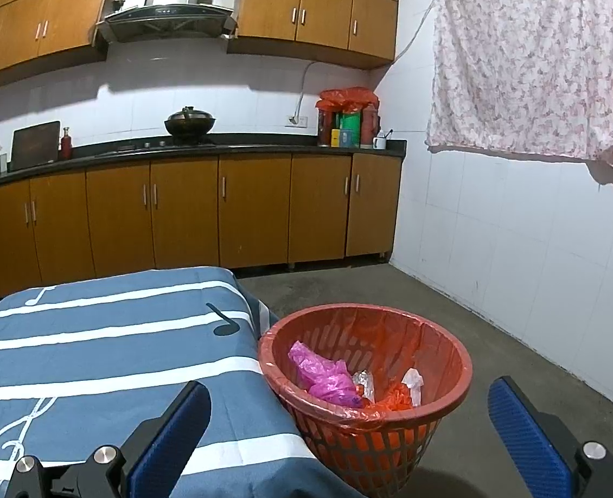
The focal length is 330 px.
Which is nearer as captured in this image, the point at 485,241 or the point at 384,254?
the point at 485,241

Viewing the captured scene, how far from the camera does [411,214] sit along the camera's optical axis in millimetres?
2036

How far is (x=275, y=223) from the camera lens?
192.5cm

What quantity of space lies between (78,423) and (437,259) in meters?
1.868

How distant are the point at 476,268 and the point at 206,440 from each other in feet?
5.275

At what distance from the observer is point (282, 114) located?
2279 mm

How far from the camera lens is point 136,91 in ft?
6.154

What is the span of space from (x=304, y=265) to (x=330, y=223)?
1.101ft

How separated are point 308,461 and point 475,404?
909 mm

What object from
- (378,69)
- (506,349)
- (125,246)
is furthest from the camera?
(378,69)

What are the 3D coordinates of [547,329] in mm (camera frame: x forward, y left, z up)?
(1135, -1027, -323)

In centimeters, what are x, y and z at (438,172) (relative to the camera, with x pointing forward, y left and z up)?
(177.2, -73.3, 45.0)

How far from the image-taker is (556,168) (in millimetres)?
1059

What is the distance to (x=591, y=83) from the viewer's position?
0.815 meters

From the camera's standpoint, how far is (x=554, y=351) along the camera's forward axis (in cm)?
108.7

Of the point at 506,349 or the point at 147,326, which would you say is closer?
the point at 147,326

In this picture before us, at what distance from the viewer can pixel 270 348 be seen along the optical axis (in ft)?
1.314

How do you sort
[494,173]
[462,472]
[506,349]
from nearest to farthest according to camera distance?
[462,472] < [506,349] < [494,173]

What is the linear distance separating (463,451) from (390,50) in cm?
236.9

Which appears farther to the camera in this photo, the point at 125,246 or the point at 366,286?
the point at 366,286

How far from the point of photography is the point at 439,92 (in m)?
1.664

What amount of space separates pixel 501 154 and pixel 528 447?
5.245 feet

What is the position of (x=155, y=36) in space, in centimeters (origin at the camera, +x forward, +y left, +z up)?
(174.1, 105.2, 143.8)
